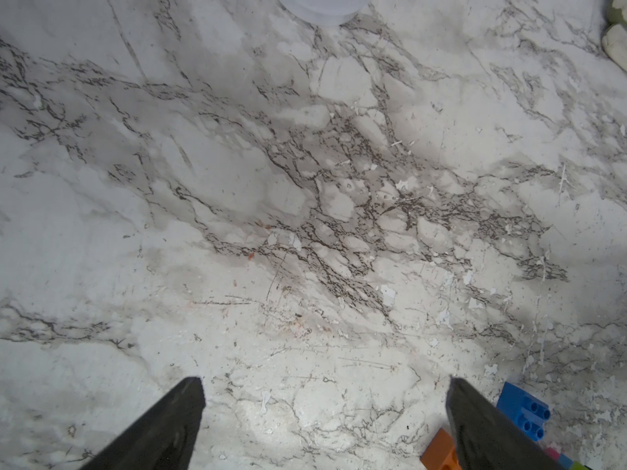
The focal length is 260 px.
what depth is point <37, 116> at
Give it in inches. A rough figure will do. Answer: 7 inches
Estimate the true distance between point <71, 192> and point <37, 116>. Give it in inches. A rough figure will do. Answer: 2 inches
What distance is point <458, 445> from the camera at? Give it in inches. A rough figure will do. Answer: 3 inches
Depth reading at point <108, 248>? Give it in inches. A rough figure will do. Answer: 7 inches
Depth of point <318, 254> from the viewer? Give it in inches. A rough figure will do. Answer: 8 inches
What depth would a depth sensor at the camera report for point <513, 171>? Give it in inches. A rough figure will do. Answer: 10 inches
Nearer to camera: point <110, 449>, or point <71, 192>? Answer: Point <110, 449>
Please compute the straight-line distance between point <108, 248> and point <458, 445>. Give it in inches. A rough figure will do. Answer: 8 inches
